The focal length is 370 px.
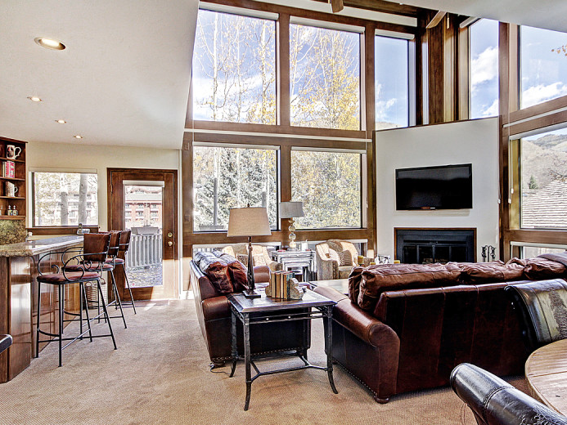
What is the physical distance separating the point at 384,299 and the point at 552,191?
146 centimetres

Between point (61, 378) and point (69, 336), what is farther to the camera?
point (69, 336)

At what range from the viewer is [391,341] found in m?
2.41

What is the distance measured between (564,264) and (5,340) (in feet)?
10.8

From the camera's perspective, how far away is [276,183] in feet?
22.4

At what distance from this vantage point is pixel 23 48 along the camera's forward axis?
2329mm

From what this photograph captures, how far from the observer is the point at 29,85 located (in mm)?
2960

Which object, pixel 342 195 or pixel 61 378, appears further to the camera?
pixel 342 195

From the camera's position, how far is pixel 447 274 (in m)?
2.63

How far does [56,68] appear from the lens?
2.64 meters

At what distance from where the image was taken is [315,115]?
7.08 m

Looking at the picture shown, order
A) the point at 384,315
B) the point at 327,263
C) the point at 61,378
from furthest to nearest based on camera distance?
1. the point at 327,263
2. the point at 61,378
3. the point at 384,315

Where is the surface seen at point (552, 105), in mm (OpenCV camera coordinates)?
(3715, -1472, 5115)

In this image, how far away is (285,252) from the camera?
6.20 metres

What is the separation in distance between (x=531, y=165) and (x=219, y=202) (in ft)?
15.9

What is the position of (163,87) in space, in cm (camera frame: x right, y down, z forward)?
(-100, -105, 312)

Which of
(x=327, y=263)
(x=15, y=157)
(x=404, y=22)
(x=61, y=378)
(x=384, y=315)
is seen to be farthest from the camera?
(x=404, y=22)

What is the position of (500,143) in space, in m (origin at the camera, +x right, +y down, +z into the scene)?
(3.48, -1.11, 5.97)

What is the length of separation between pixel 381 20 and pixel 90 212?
640cm

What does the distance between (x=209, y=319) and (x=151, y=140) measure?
3139 mm

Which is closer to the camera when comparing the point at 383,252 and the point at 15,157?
the point at 15,157

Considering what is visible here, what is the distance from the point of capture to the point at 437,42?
7.17m

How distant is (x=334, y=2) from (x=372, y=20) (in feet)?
15.8
